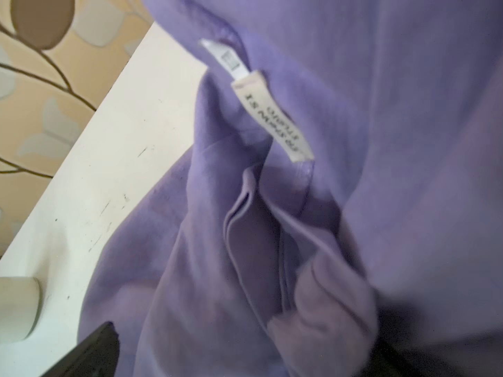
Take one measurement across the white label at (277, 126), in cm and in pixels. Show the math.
Real size ≈ 3.7 cm
Edge pixels: (244, 77), (300, 161)
Size in pixels = √((300 − 244)² + (161 − 77)²) = 101 px
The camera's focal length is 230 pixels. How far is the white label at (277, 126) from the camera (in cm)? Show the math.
Depth = focal length × real size ÷ size in pixels = 230 × 3.7 ÷ 101 = 8.4 cm
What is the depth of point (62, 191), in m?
0.31
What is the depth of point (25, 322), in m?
0.25
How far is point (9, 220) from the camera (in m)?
0.41
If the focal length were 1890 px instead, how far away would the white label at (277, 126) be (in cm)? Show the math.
Depth = focal length × real size ÷ size in pixels = 1890 × 3.7 ÷ 101 = 69.2 cm
